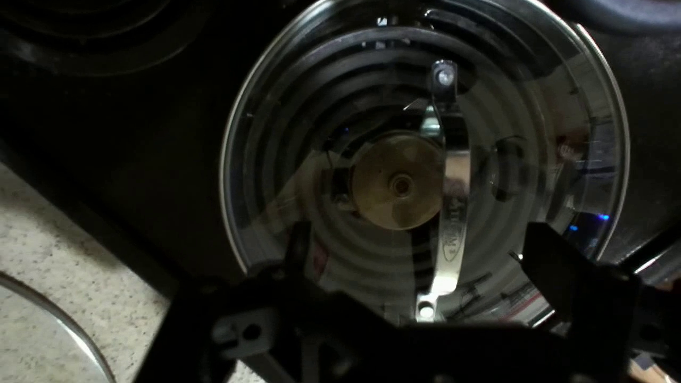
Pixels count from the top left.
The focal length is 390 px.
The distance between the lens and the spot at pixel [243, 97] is 22.8 centimeters.
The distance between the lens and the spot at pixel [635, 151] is 24.3 centimeters.
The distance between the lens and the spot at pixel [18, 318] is 33.5 centimeters.
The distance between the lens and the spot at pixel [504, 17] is 22.0 centimeters.
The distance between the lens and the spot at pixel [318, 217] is 24.9 centimeters.
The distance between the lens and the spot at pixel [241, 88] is 22.7 centimeters.
